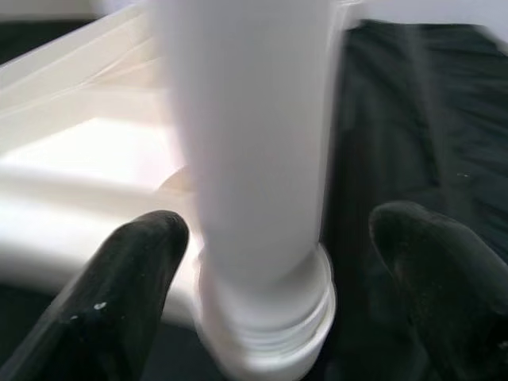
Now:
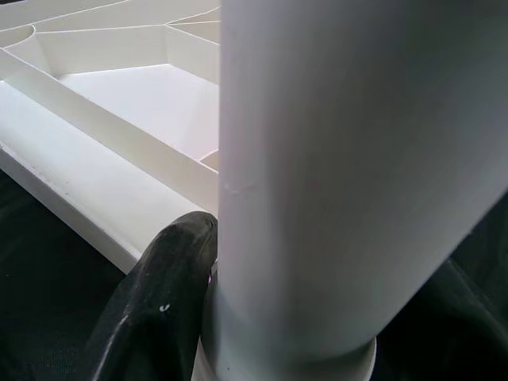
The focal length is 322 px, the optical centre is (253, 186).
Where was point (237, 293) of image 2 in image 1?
[226, 253]
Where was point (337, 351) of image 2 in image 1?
[292, 264]
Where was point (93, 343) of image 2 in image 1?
on the gripper
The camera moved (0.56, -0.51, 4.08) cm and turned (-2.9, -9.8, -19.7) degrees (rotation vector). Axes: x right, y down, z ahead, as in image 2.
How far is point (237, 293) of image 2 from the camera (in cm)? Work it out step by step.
In image 1: (226, 253)
Lens distortion: small
Without the rotation = (226, 253) rotated by (2.9, 9.8, 19.7) degrees = (262, 233)
Shift in y = 233 - 293 = -60 px
Pixels from centre = 233 - 186 = 47 px
Depth = (focal length * move down - pixels from centre * move ahead) / shift = (322 * (-0.51) - 47 * 4.08) / (-60) = (-164.22 - 191.76) / (-60) = -355.98 / (-60) = 5.9 cm
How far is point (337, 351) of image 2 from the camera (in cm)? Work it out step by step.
In image 1: (292, 264)
Lens distortion: small
Without the rotation = (292, 264) rotated by (2.9, 9.8, 19.7) degrees = (321, 267)
Shift in y = 267 - 351 = -84 px
Pixels from centre = 267 - 186 = 81 px
Depth = (focal length * move down - pixels from centre * move ahead) / shift = (322 * (-0.51) - 81 * 4.08) / (-84) = (-164.22 - 330.48) / (-84) = -494.7 / (-84) = 5.9 cm
